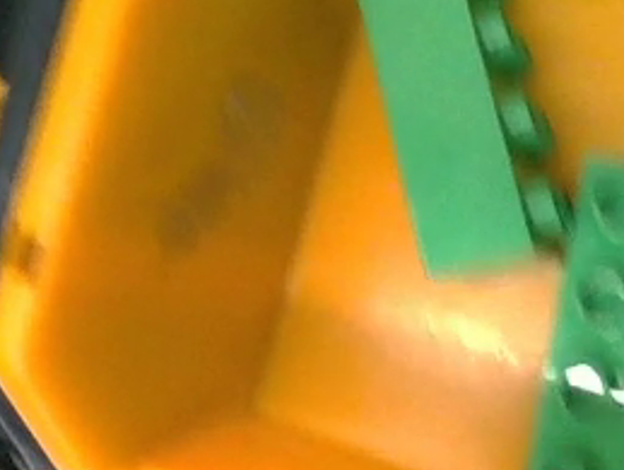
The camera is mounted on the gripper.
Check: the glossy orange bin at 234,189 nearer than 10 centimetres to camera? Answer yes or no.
No.

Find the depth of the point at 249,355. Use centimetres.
20.1 centimetres.

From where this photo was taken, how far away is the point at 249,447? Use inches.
7.4 inches.

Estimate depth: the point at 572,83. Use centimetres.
18.6 centimetres.

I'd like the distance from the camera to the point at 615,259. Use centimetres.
16.2 centimetres.

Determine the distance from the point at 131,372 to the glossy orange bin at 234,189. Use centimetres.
3.8 centimetres.

